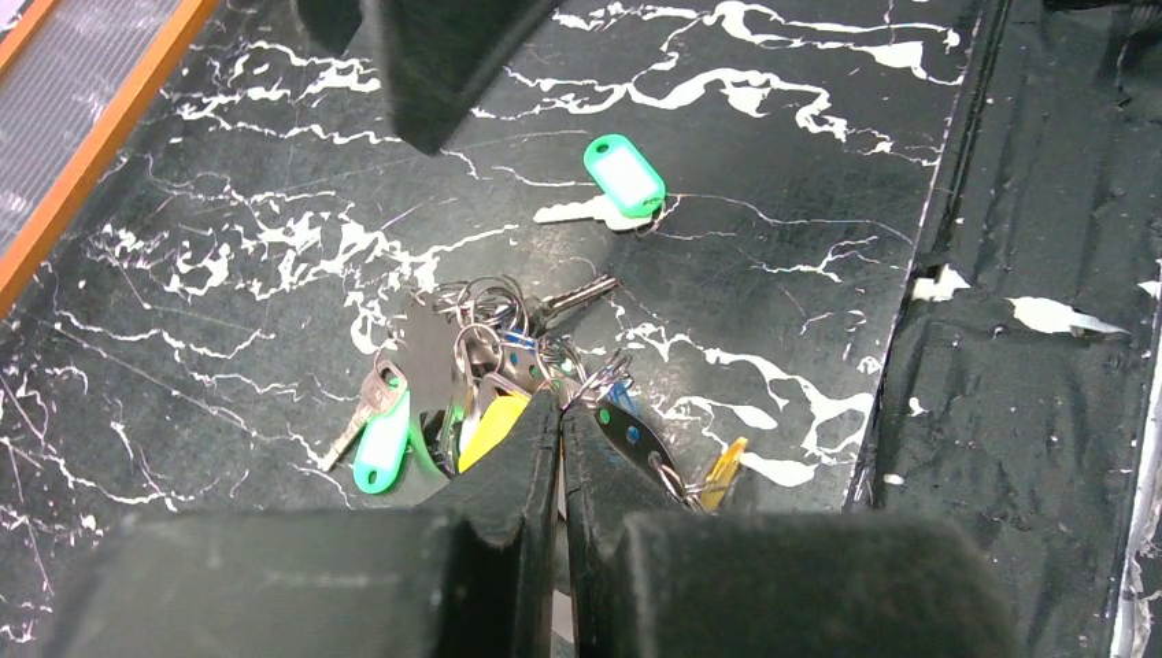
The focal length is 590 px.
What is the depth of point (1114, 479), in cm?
17.5
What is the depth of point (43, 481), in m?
0.296
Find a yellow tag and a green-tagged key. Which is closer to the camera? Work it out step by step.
Yellow tag: pixel (724, 472), depth ≈ 20.1 cm
Green-tagged key: pixel (626, 178), depth ≈ 25.4 cm
Comparison: 20.1 < 25.4
Closer to the camera: yellow tag
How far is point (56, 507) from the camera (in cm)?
28.7
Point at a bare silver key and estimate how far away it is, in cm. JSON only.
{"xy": [385, 383], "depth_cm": 25.2}
